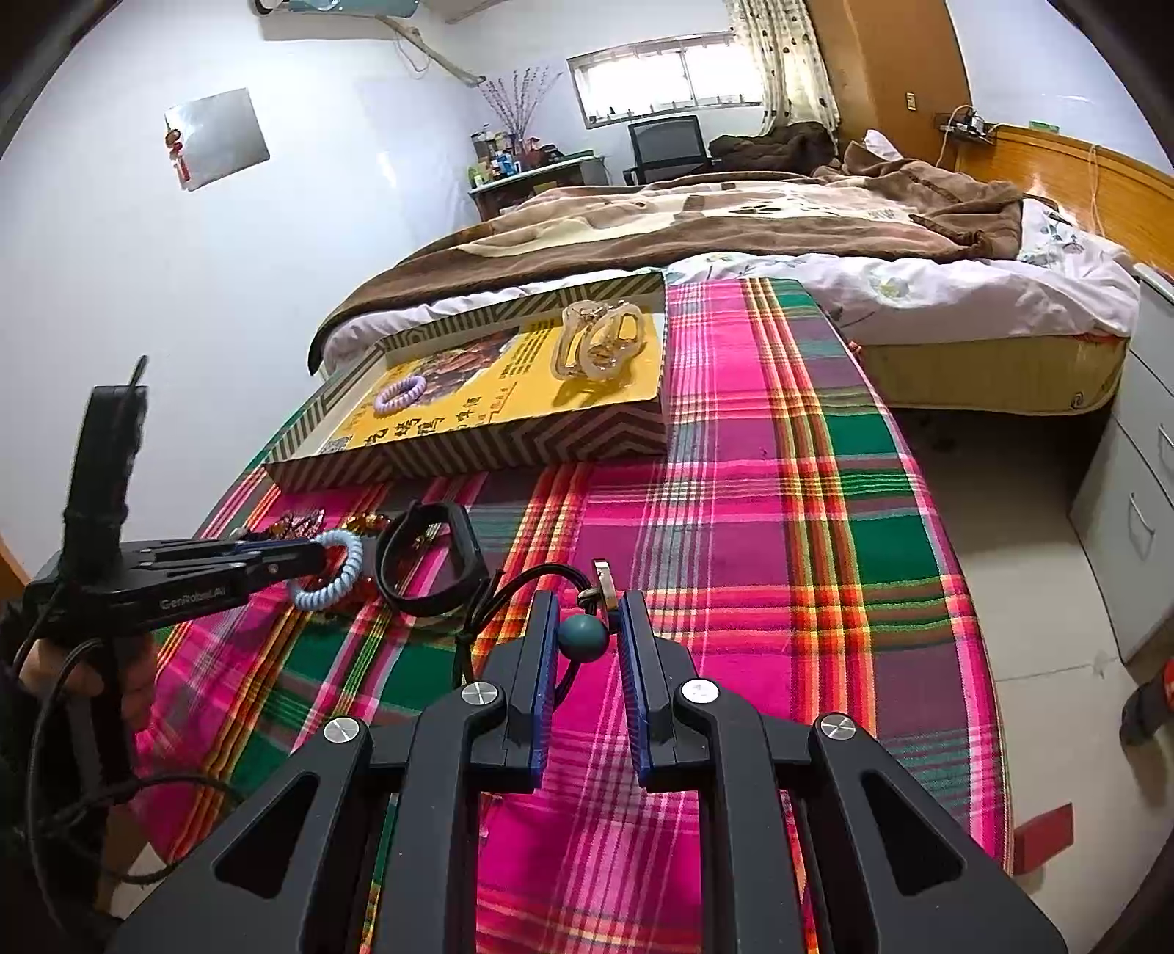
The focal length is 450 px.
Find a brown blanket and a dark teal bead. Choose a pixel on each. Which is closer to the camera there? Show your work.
Brown blanket: at (886, 210), depth ≈ 84.0 cm
Dark teal bead: at (580, 634), depth ≈ 10.7 cm
Compare the depths: 10.7 < 84.0
Closer: dark teal bead
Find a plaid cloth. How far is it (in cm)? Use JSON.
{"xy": [784, 544], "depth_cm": 17.6}
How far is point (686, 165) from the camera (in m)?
2.107
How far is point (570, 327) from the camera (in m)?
0.296
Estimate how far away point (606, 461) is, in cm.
24.7
